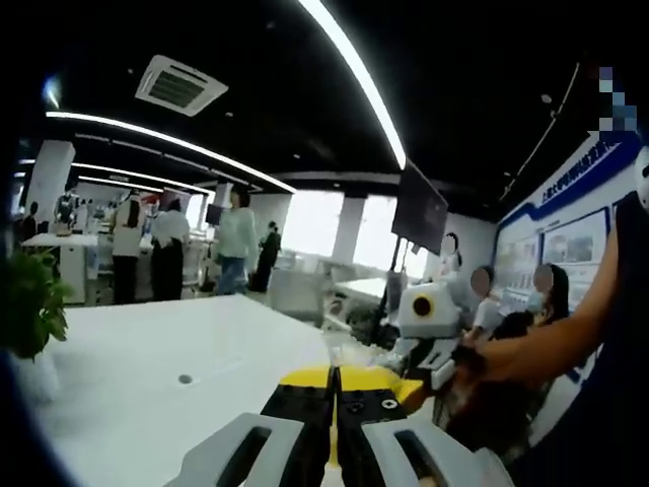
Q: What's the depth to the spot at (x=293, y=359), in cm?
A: 68 centimeters
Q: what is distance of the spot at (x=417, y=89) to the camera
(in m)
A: 1.41 meters
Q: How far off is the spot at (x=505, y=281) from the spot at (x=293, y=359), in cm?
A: 313 centimeters
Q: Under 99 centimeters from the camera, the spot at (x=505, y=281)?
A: No
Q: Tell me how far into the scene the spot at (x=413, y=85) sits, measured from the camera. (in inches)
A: 54 inches
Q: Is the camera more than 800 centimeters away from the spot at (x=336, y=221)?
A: No
